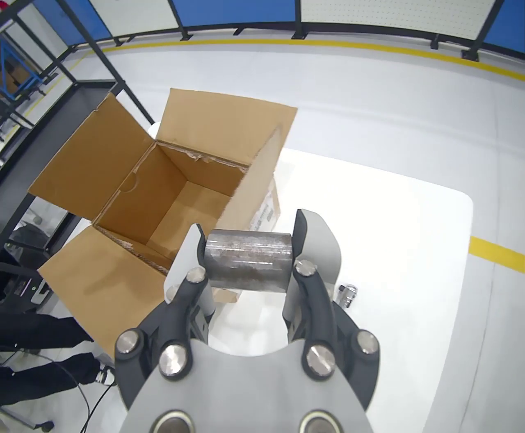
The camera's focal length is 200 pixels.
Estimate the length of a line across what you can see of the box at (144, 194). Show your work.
Physical size ≈ 48.5 cm
Edges: (45, 278), (258, 100)
Size in pixels = √((258 - 45)² + (278 - 100)²) = 278 px
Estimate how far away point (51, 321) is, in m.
0.76
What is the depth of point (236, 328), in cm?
41.1
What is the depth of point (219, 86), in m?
1.77
